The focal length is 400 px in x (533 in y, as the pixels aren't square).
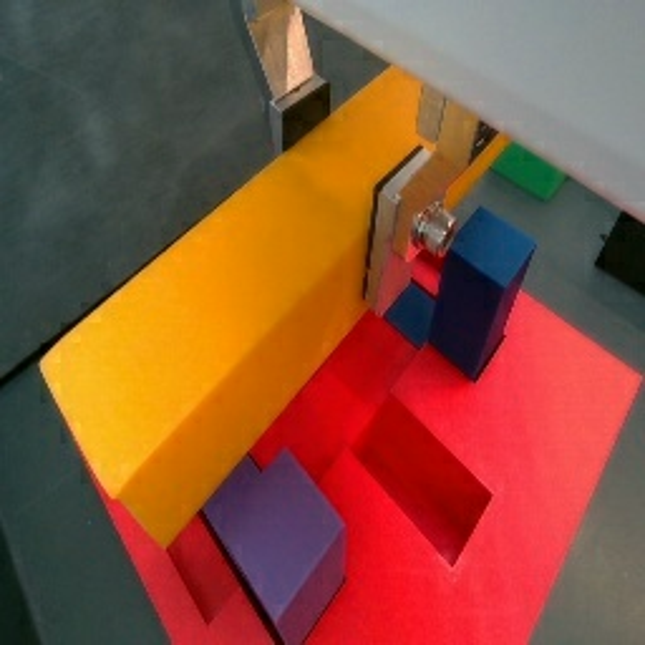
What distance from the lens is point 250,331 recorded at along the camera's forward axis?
9.8cm

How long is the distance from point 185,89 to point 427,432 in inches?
12.04

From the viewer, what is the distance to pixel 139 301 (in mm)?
103

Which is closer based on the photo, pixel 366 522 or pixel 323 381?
pixel 366 522

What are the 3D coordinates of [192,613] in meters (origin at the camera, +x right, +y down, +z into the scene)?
(-0.051, 0.090, 0.163)

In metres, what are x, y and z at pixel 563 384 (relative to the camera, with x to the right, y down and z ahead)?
(0.132, 0.024, 0.208)

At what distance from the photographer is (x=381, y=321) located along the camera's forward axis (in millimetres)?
246

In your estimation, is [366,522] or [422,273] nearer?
[366,522]

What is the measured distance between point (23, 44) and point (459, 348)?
351 millimetres

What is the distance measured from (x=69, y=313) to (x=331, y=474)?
0.796 feet

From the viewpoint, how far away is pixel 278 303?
0.334ft

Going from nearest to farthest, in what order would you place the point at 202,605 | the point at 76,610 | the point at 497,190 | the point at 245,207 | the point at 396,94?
the point at 245,207, the point at 396,94, the point at 202,605, the point at 76,610, the point at 497,190

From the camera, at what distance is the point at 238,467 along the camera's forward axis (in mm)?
137

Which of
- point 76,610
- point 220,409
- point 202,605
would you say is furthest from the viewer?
point 76,610

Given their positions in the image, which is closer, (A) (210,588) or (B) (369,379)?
(A) (210,588)

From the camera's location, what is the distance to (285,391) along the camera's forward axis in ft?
0.396

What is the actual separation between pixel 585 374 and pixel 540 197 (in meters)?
0.199

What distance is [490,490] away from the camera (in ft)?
0.602

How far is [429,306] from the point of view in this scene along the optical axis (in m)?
0.251

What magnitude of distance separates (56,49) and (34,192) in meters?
0.087

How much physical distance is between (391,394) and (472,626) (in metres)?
0.086

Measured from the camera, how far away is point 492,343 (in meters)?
0.208

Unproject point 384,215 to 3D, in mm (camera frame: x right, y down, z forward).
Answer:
(19, -22, 107)
